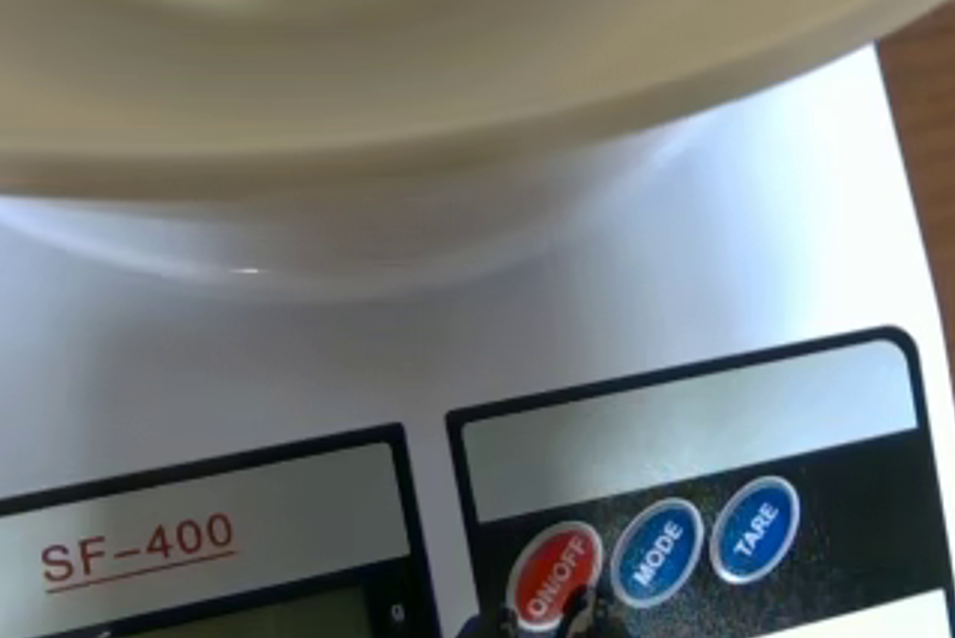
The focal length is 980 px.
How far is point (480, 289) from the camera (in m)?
0.13
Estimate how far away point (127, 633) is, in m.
0.12
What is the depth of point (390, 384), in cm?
12.6
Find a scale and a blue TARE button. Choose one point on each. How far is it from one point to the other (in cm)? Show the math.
Scale: pixel (157, 501), depth ≈ 11.9 cm
Blue TARE button: pixel (755, 531), depth ≈ 13.5 cm
Difference in the image plane ≈ 7.7 cm
Depth difference = 13.5 − 11.9 = 1.6 cm
Straight-line distance = √(difference in the image plane² + depth difference²) = √(7.7² + 1.6²) = 7.9 cm
